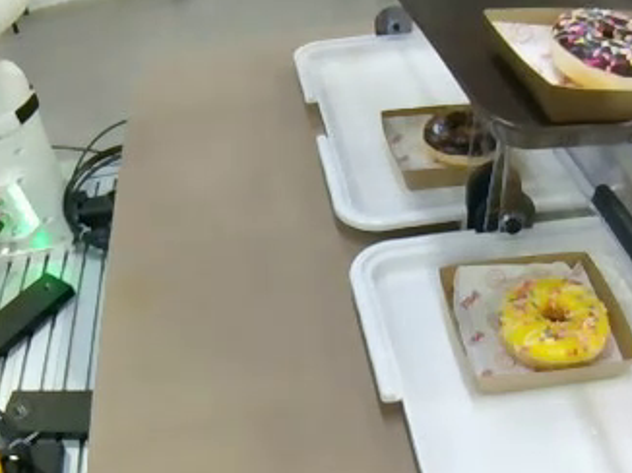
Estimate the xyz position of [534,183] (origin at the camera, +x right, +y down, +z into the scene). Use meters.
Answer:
(0.231, -0.061, 0.723)

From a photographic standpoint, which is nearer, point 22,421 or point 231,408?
point 231,408

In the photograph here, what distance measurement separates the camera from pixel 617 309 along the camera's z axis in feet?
1.841

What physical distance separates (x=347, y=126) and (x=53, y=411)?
486mm

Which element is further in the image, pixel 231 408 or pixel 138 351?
pixel 138 351

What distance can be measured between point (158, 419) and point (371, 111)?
19.83 inches

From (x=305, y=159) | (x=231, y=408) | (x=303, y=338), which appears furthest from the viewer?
(x=305, y=159)

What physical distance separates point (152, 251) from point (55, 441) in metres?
0.232

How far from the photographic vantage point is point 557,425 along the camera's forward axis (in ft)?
1.656

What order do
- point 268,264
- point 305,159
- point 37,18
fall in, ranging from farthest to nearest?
point 37,18 → point 305,159 → point 268,264

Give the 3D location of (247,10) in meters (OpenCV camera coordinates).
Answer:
(-0.369, -1.275, 3.806)

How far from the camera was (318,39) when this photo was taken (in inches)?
43.44

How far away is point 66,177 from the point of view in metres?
1.082

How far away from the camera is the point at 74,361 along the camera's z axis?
2.647ft

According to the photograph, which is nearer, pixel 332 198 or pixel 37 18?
pixel 332 198

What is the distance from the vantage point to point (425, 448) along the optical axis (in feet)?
1.614

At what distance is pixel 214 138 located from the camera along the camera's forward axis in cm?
88.5

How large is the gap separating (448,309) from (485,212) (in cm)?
10.5

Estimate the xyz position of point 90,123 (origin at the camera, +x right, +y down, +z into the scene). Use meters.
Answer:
(-0.972, -0.514, 2.942)

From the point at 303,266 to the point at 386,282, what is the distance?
91 millimetres

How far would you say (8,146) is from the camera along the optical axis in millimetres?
920

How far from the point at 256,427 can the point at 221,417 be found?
3.1 cm

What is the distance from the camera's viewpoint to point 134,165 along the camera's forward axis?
0.856 metres
